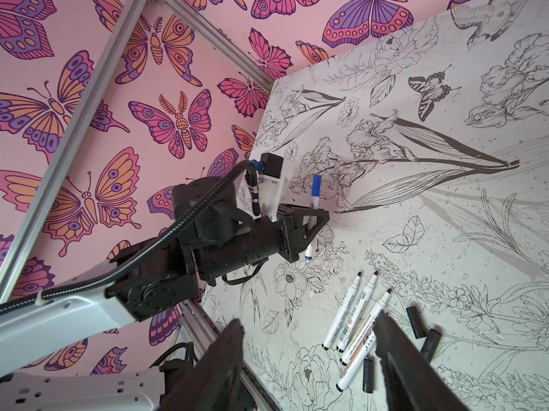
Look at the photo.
Horizontally speaking, is the blue cap seen at (316, 177) between the black cap seen at (413, 312) and the left edge of the image?
Answer: yes
In which direction, leftward or rightward from the camera, would a sideways sweep of the blue cap seen at (316, 177) bring it into contact with the black cap seen at (413, 312)?
Answer: rightward
To drag a selection box from the center of the blue cap seen at (316, 177) to the center of the black cap seen at (413, 312) in top-origin pixel coordinates, would the y displacement be positive or negative?
Answer: positive
